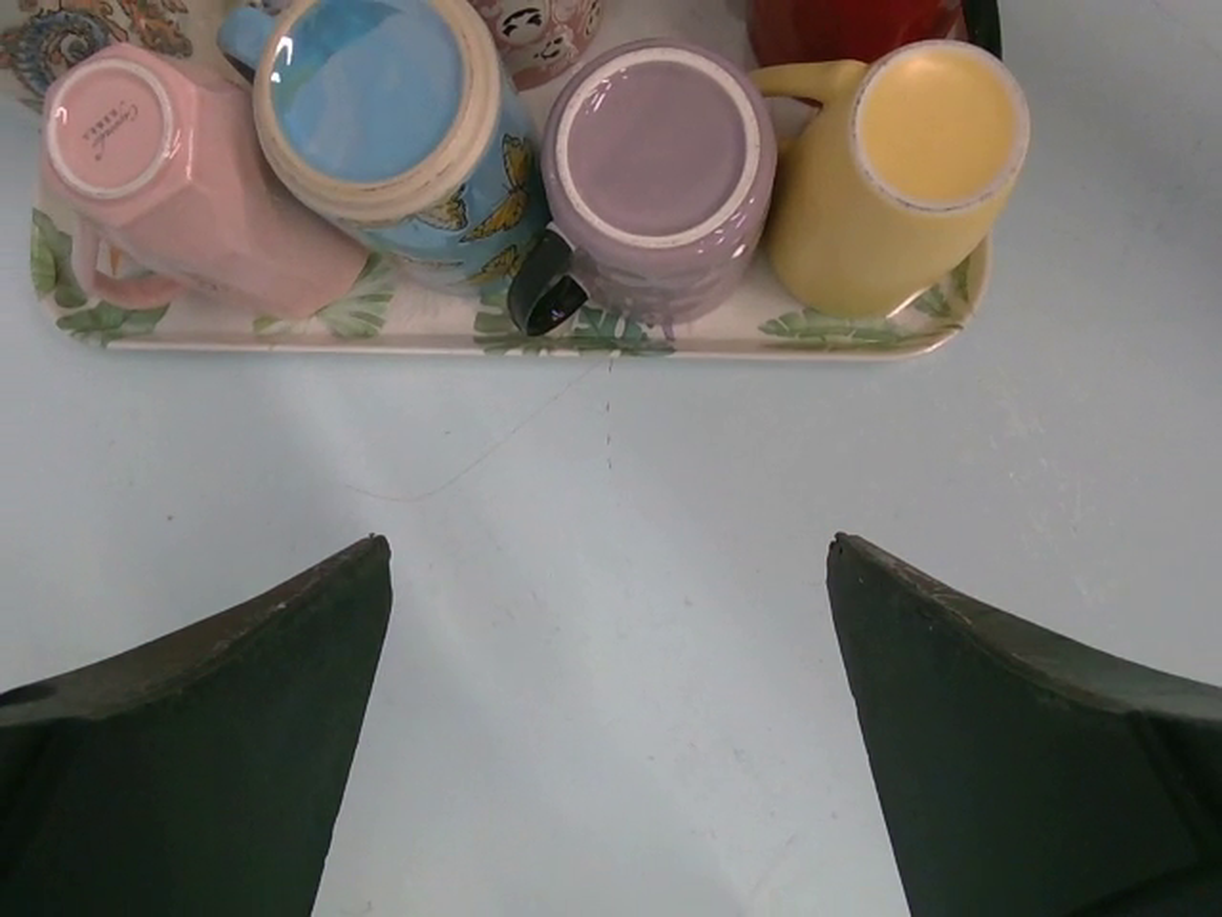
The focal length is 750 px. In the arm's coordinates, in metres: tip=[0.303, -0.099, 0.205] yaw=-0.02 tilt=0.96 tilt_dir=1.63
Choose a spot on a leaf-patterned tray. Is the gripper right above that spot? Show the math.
Leaf-patterned tray: pixel (388, 316)
Where the gripper would land: (662, 532)
Offset right in the image ≈ -0.128 m
Offset up in the image ≈ 0.103 m
Image right, in the arm's axes = (cos(yaw), sin(yaw)) = (cos(-0.02), sin(-0.02)) = (1.000, -0.020)
Image up, in the arm's axes = (-sin(yaw), cos(yaw)) = (0.020, 1.000)
Move = offset right · image right + offset up · image up = -0.128 · (1.000, -0.020) + 0.103 · (0.020, 1.000) = (-0.126, 0.106) m
New position = tip + move = (0.303, -0.099) + (-0.126, 0.106) = (0.177, 0.007) m
Length of the move = √((-0.126)² + 0.106²) = 0.165 m
Lined up (within 0.02 m)? 0.165 ≥ 0.02, so no
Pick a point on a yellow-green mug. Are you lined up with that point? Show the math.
Yellow-green mug: pixel (898, 180)
Where the gripper would land: (662, 532)
Offset right in the image ≈ 0.082 m
Offset up in the image ≈ 0.113 m
Image right, in the arm's axes = (cos(yaw), sin(yaw)) = (cos(-0.02), sin(-0.02)) = (1.000, -0.020)
Image up, in the arm's axes = (-sin(yaw), cos(yaw)) = (0.020, 1.000)
Move = offset right · image right + offset up · image up = 0.082 · (1.000, -0.020) + 0.113 · (0.020, 1.000) = (0.084, 0.111) m
New position = tip + move = (0.303, -0.099) + (0.084, 0.111) = (0.387, 0.012) m
Length of the move = √(0.084² + 0.111²) = 0.139 m
Lined up (within 0.02 m)? 0.139 ≥ 0.02, so no
